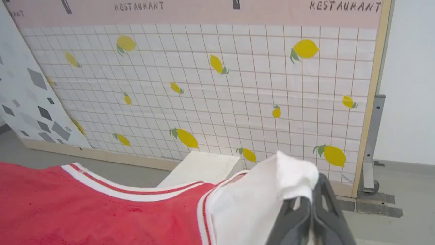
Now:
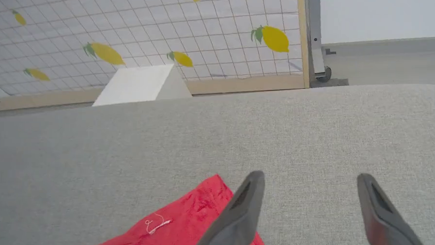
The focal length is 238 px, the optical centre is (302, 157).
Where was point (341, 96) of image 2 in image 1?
out of view
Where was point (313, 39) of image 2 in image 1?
[367, 155]
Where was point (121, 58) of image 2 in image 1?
[198, 144]
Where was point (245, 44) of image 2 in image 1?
[307, 154]
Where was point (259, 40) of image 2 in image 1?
[320, 153]
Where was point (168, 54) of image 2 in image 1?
[238, 149]
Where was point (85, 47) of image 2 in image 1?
[171, 130]
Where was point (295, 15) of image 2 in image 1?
[357, 142]
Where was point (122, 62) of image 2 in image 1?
[197, 147]
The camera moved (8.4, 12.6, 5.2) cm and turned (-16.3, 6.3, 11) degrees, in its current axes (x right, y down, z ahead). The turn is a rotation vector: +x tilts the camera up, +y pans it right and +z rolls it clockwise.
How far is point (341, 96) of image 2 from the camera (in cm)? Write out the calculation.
In image 1: out of view, so can't triangulate
Estimated depth ≈ 36.1 cm
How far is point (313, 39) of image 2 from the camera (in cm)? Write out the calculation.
In image 1: (367, 155)
Lens distortion: small
Without the rotation = (367, 155) rotated by (16.3, -6.3, -11) degrees = (334, 76)
Disparity in y = 76 - 39 = 37 px
Pixels from centre = 76 - 157 = -81 px
Depth = (focal length × move down - pixels from centre × move ahead) / disparity = (238 × 12.6 - (-81) × 5.2) / 37 = (2998.8 - (-421.2)) / 37 = 3420 / 37 = 92.4 cm
